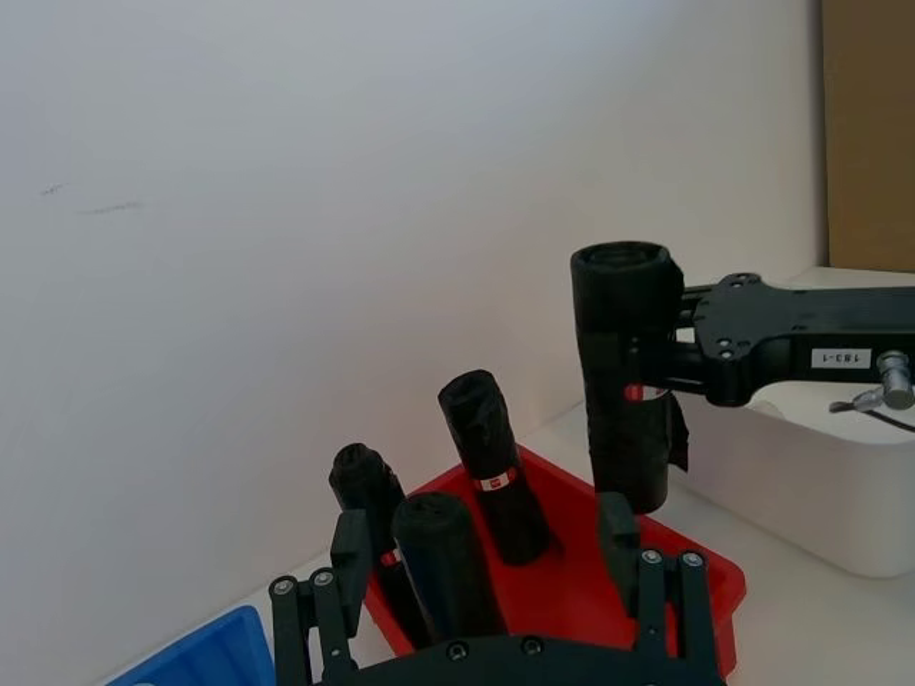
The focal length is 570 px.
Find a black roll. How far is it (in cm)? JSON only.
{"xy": [472, 400], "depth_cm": 38.6}
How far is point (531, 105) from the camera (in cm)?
55.8
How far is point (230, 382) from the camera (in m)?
0.464
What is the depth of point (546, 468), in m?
0.443
